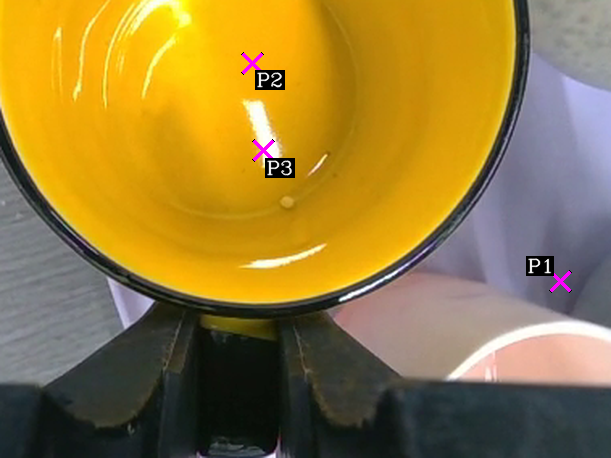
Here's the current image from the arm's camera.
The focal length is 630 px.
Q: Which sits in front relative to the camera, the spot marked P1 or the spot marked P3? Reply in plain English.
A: Closer: the spot marked P3
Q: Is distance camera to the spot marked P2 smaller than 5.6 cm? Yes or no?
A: no
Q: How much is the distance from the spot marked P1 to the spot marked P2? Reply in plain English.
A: Just about 18.4 cm.
